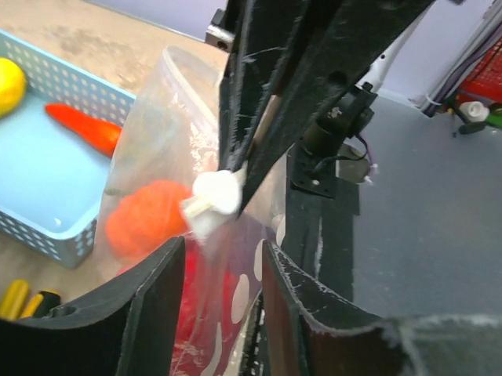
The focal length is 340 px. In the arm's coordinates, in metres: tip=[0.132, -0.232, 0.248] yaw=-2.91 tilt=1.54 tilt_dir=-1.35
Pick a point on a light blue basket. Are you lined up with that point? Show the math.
Light blue basket: at (28, 187)
Where the gripper would land if lowered vertically: (173, 368)
Offset right in the image ≈ -0.196 m
Offset up in the image ≈ 0.185 m
Image right, in the arm's axes = (cos(yaw), sin(yaw)) = (cos(-2.91), sin(-2.91)) = (-0.973, -0.230)
Image up, in the arm's axes = (-sin(yaw), cos(yaw)) = (0.230, -0.973)
Move = offset right * image right + offset up * image up = -0.196 * (-0.973, -0.230) + 0.185 * (0.230, -0.973) = (0.233, -0.135) m
Goal = tip + move = (0.132, -0.232) + (0.233, -0.135) = (0.365, -0.367) m
Distance to move = sqrt(0.233^2 + (-0.135)^2) = 0.269 m
Lined up (within 0.02 m)? 0.269 >= 0.02, so no
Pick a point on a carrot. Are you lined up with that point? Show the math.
Carrot: at (97, 131)
Where the gripper would land if lowered vertically: (173, 368)
Offset right in the image ≈ -0.136 m
Offset up in the image ≈ 0.268 m
Image right, in the arm's axes = (cos(yaw), sin(yaw)) = (cos(-2.91), sin(-2.91)) = (-0.973, -0.230)
Image up, in the arm's axes = (-sin(yaw), cos(yaw)) = (0.230, -0.973)
Move = offset right * image right + offset up * image up = -0.136 * (-0.973, -0.230) + 0.268 * (0.230, -0.973) = (0.194, -0.229) m
Goal = tip + move = (0.132, -0.232) + (0.194, -0.229) = (0.326, -0.461) m
Distance to move = sqrt(0.194^2 + (-0.229)^2) = 0.300 m
Lined up (within 0.02 m)? 0.300 >= 0.02, so no
